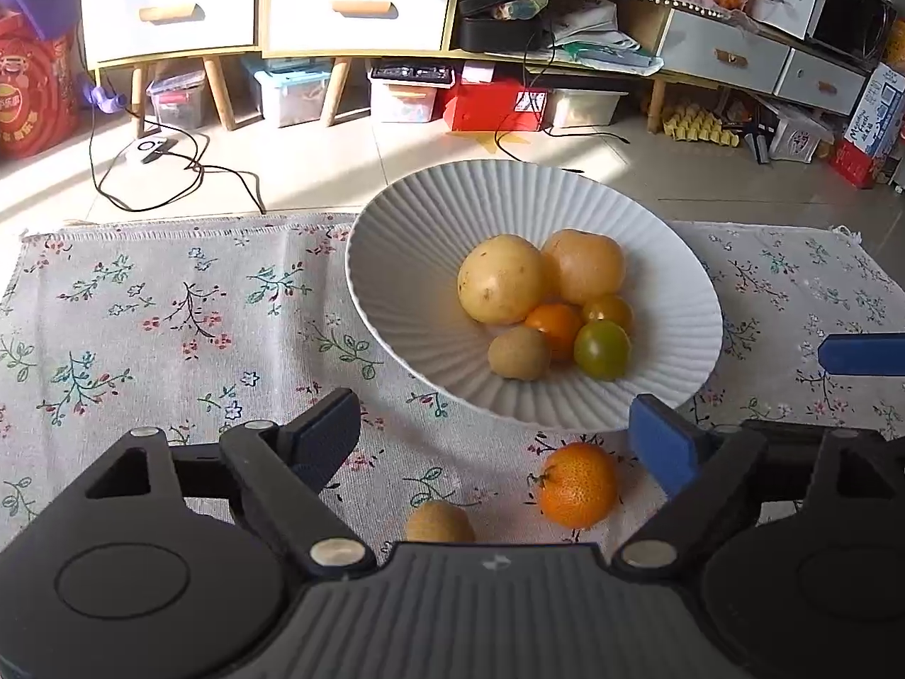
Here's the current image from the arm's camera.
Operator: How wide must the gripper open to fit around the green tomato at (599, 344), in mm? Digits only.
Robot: 27
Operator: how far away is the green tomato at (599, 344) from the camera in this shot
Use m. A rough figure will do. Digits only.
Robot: 0.25
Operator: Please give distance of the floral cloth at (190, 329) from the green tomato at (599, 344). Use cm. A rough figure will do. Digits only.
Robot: 21
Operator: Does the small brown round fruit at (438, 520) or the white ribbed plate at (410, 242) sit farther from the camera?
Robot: white ribbed plate
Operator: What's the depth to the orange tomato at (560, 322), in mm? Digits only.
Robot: 258
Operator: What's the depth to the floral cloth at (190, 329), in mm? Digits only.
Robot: 241
